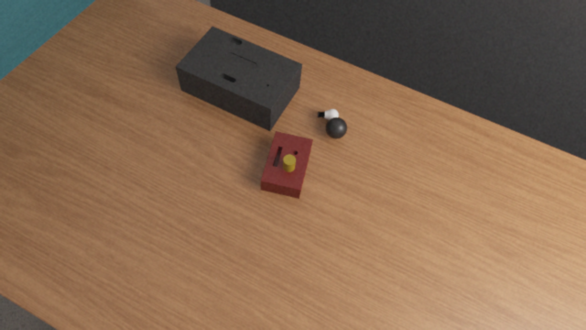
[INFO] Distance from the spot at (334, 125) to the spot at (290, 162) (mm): 131
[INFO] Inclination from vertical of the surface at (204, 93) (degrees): 0
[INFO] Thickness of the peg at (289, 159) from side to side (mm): 22
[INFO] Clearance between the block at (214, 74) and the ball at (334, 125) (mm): 94
